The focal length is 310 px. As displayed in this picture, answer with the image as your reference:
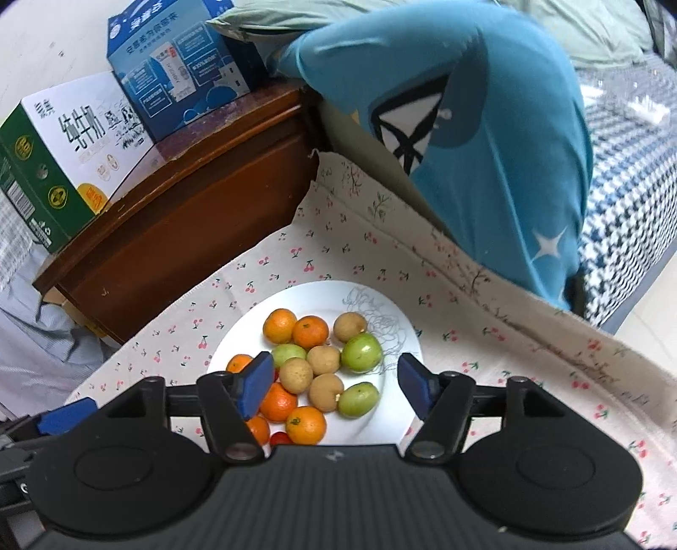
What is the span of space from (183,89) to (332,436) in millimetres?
580

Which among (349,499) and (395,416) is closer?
(349,499)

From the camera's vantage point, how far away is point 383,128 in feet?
0.70

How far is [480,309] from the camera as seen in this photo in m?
0.22

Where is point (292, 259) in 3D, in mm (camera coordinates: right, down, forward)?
(-52, -30, 380)

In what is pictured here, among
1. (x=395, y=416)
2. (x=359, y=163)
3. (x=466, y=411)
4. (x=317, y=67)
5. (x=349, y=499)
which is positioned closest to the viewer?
(x=349, y=499)

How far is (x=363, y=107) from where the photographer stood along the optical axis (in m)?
0.23

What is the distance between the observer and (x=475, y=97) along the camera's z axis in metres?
0.12

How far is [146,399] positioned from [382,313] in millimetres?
220

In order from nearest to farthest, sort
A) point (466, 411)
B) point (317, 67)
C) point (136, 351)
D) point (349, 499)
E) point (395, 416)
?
point (349, 499), point (466, 411), point (395, 416), point (317, 67), point (136, 351)

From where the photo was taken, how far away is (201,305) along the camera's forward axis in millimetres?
381

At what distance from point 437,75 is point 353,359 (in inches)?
7.83

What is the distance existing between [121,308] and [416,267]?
433mm

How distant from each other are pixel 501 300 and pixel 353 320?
12.0 centimetres

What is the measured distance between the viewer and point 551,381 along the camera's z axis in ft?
0.60

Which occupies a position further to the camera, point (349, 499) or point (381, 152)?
point (381, 152)

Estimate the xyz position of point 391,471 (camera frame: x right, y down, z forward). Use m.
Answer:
(0.011, 0.035, 0.051)

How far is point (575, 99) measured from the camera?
0.303ft

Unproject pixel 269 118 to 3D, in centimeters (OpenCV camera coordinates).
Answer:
(-7.6, -19.1, 32.3)

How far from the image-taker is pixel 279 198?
408 mm

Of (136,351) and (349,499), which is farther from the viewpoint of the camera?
(136,351)

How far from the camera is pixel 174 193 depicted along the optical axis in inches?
13.55

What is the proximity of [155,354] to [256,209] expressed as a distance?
0.23 meters
